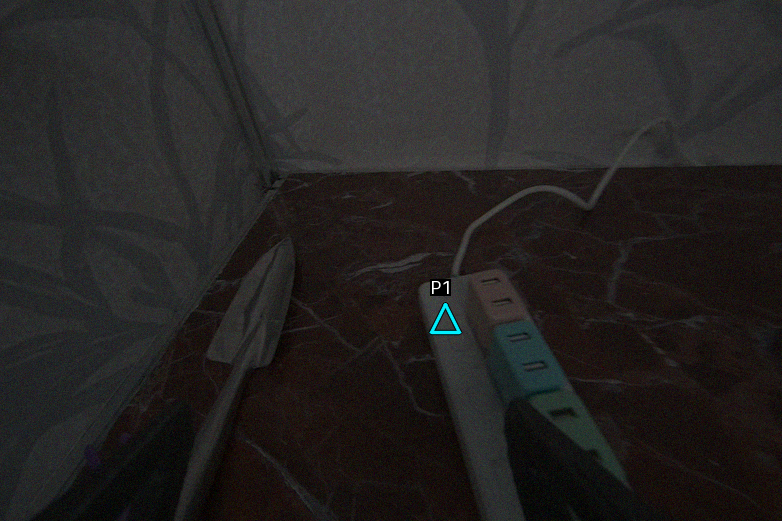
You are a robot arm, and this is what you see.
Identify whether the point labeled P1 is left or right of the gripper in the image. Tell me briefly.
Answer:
I'm going with right.
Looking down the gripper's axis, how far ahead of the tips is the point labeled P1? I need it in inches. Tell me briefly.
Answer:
5.6 in forward.
